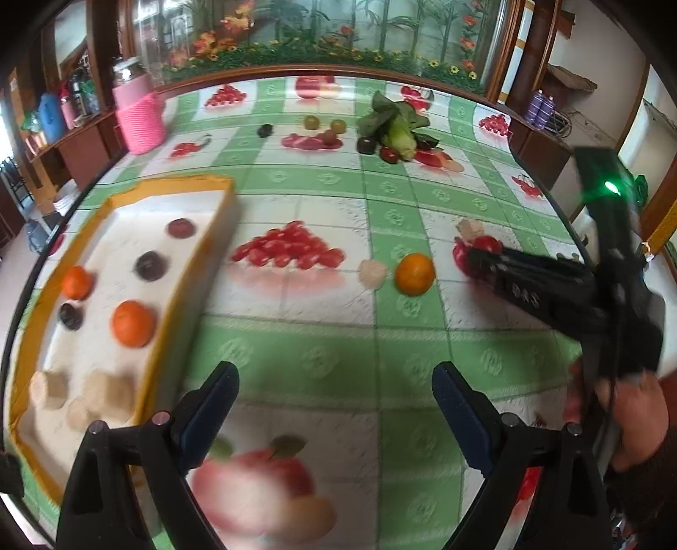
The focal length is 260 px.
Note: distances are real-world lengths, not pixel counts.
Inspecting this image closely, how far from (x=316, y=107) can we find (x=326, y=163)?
8.31 inches

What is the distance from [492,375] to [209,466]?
20.8cm

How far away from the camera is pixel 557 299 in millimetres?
95

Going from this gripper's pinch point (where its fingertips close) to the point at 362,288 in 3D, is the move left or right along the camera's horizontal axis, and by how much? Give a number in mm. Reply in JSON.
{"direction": "right", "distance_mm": 22}

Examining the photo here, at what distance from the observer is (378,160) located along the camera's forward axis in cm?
30.5

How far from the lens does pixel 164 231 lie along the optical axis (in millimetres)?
214

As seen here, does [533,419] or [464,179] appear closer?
[533,419]

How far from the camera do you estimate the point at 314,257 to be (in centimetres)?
20.9

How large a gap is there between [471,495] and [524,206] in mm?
376

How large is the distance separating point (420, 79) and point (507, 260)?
116.9cm

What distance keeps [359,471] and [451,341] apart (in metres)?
0.113

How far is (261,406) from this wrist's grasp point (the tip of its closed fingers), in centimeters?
5.9

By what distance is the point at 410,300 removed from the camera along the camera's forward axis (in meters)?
0.195

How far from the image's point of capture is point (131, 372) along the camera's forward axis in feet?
0.464

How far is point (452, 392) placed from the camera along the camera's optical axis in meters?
0.086

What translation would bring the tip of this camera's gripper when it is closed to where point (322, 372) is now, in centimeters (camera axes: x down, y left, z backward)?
(1.7, 0.7, -3.1)

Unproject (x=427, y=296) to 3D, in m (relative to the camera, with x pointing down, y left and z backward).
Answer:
(0.004, -0.075, -0.199)

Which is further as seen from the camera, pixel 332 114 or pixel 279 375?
pixel 332 114

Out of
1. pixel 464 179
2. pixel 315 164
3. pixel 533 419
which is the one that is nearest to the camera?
pixel 533 419

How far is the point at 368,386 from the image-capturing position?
0.159 metres

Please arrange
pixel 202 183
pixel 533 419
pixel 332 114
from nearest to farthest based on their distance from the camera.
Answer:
pixel 533 419 → pixel 202 183 → pixel 332 114

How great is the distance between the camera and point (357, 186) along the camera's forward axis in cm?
26.6

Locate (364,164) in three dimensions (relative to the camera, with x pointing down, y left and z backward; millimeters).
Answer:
(-158, -38, -295)

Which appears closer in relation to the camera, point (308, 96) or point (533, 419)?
point (533, 419)

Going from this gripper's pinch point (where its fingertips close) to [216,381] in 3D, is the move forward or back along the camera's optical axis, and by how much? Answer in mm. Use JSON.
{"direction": "back", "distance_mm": 43}

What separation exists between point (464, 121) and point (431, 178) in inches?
10.54

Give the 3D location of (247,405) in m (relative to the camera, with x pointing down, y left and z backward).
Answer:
(0.071, 0.054, -0.145)
